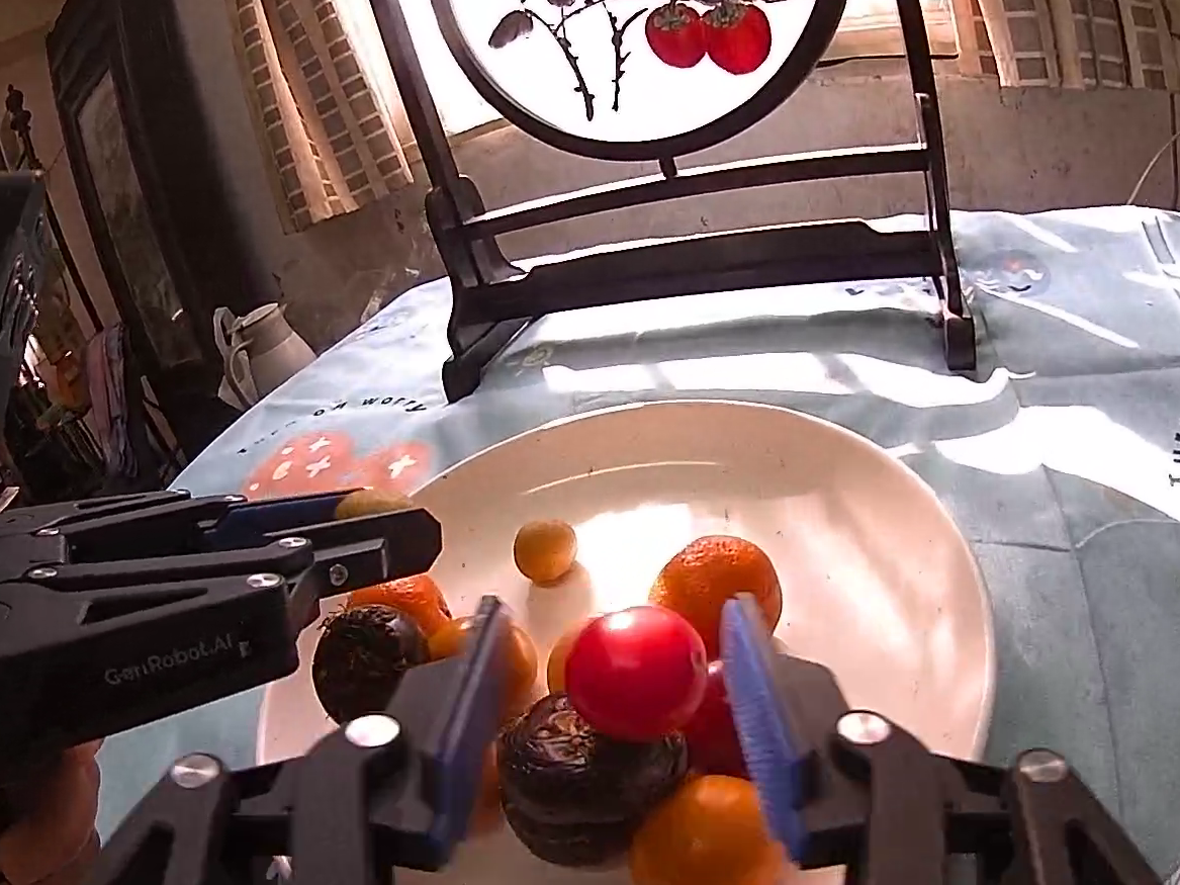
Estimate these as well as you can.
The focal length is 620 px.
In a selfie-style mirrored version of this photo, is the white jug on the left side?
no
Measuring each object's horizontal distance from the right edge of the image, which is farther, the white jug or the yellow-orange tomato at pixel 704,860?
the white jug
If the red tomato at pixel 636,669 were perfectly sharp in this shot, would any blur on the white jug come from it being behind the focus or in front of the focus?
behind the focus
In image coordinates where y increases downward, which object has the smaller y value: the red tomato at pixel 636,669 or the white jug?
the white jug
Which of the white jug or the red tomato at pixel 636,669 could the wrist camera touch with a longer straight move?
the white jug
